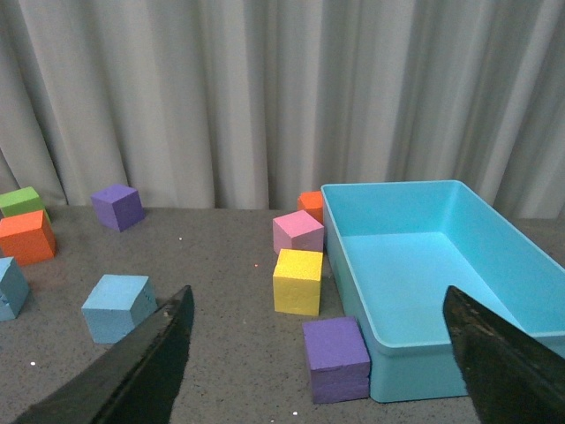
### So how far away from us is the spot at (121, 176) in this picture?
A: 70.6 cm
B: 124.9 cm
A: 70.6 cm

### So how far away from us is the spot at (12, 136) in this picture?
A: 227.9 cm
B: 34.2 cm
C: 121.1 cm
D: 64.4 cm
D: 64.4 cm

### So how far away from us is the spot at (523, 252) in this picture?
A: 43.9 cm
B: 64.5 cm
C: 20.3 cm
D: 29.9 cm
A: 43.9 cm

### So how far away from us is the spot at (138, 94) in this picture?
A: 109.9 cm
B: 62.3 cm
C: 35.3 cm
B: 62.3 cm

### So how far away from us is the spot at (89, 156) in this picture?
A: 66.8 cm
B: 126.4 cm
A: 66.8 cm

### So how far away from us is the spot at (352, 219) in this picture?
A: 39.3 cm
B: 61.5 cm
B: 61.5 cm

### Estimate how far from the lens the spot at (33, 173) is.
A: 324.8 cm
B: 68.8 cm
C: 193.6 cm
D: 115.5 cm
B: 68.8 cm

